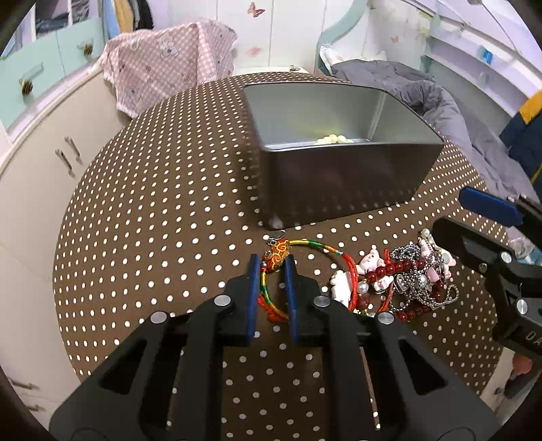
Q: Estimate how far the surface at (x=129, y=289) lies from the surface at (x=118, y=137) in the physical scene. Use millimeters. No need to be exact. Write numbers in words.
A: two hundred twenty-four millimetres
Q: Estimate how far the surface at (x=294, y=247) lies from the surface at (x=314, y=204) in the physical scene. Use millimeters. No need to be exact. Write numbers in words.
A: thirty-two millimetres
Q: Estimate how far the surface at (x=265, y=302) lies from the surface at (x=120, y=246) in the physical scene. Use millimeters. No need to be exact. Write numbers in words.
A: one hundred eighteen millimetres
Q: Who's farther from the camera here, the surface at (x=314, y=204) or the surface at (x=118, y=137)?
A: the surface at (x=118, y=137)
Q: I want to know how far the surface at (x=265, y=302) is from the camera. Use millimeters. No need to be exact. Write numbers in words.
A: one hundred twelve millimetres
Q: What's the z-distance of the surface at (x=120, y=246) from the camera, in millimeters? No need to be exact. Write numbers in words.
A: one hundred thirty millimetres
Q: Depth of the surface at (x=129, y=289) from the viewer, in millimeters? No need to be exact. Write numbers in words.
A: one hundred eleven millimetres
